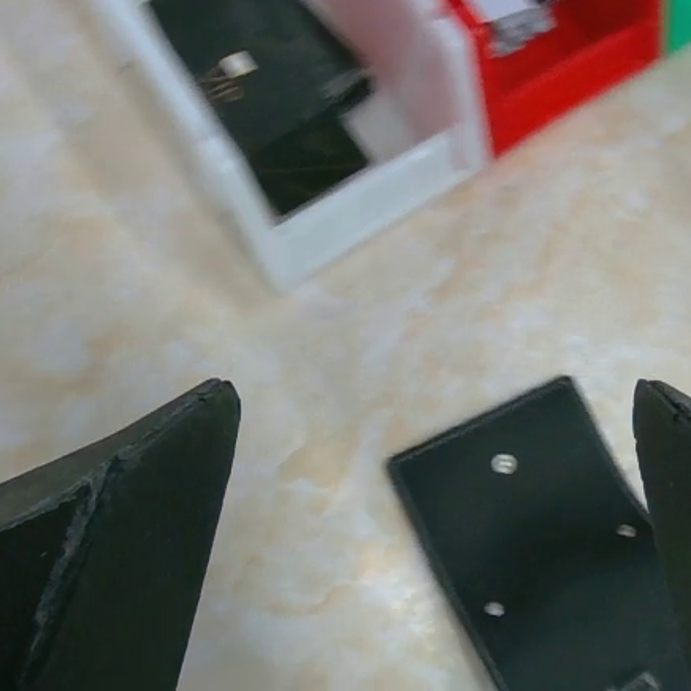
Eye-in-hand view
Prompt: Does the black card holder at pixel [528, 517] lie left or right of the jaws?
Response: right

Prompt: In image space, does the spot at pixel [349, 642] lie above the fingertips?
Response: no

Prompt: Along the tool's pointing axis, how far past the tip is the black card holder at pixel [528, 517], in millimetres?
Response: 52 millimetres

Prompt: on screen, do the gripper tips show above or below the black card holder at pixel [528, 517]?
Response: above

